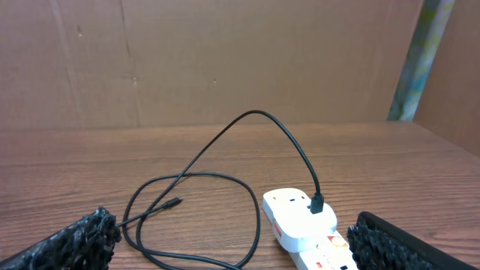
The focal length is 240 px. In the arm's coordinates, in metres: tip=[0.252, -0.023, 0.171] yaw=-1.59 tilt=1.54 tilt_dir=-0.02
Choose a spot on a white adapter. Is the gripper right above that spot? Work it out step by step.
White adapter: pixel (302, 228)
Spot straight below the gripper: below the image
Offset right in the image ≈ 0.070 m
Offset up in the image ≈ 0.120 m
Image right, in the arm's axes = (cos(yaw), sin(yaw)) = (cos(-1.59), sin(-1.59)) = (-0.019, -1.000)
Image up, in the arm's axes = (-sin(yaw), cos(yaw)) = (1.000, -0.019)
Move = offset right × image right + offset up × image up = 0.070 × (-0.019, -1.000) + 0.120 × (1.000, -0.019) = (0.119, -0.072) m
Target = tip + move = (0.252, -0.023) + (0.119, -0.072) = (0.371, -0.095) m
Distance to move = √(0.119² + (-0.072)²) = 0.139 m
Lined up (within 0.02 m)? 0.139 ≥ 0.02, so no
